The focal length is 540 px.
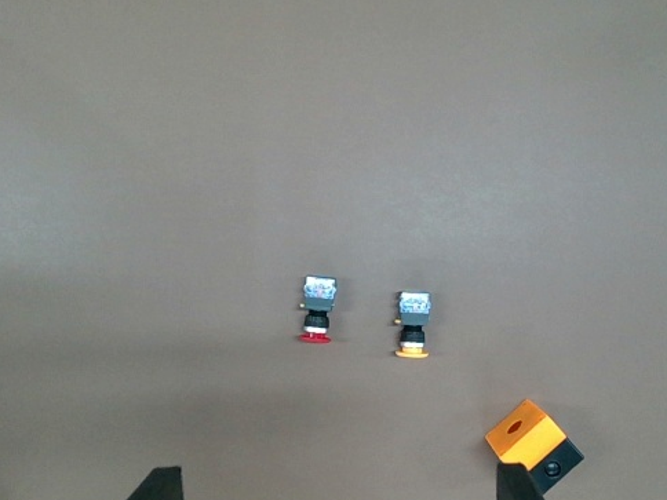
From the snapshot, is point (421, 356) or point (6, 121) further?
point (6, 121)

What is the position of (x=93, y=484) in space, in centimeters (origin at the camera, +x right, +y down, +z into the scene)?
(-29.3, 28.7, 65.5)

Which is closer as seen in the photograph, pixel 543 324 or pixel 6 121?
pixel 543 324

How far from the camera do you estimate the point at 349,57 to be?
0.65 m

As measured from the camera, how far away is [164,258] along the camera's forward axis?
0.66m

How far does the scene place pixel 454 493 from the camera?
63.1 cm

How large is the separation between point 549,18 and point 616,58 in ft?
0.31

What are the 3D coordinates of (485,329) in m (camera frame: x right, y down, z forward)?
(0.186, 0.097, 0.633)

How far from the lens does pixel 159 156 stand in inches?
25.99

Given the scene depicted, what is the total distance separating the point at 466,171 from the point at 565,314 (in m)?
0.21

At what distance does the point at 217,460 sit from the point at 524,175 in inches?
20.08

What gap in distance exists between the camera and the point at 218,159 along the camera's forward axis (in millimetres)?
656

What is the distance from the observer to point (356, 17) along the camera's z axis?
2.131 ft

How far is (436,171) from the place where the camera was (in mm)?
641

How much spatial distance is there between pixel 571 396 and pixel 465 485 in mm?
171

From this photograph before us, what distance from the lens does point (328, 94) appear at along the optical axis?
0.65m

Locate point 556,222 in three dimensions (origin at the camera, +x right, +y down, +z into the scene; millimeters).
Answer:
(271, -34, 631)

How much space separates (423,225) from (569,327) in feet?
0.72

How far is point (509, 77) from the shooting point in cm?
63.8

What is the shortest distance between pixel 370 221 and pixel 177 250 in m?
0.23
